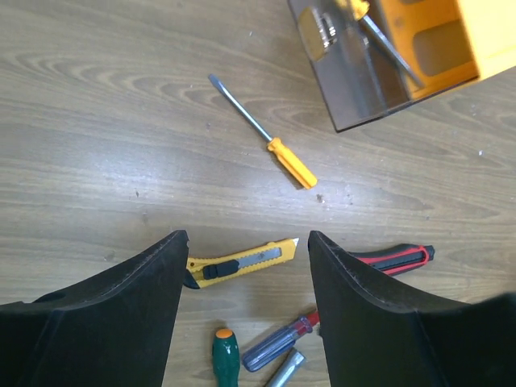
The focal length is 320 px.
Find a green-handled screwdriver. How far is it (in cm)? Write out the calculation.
Location: (224, 351)
Edges: (213, 358), (239, 357)
Span in the image = √((239 − 213)² + (358 − 357)²) = 26 px
Actual span ≈ 2.5 cm
Depth = focal length × actual span ÷ span in the image = 320 × 2.5 ÷ 26 = 30.8 cm
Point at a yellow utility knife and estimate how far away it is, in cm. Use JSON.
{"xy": [205, 272], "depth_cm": 31.0}
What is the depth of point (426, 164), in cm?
42.5
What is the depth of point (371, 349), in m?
0.068
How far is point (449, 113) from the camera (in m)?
0.441
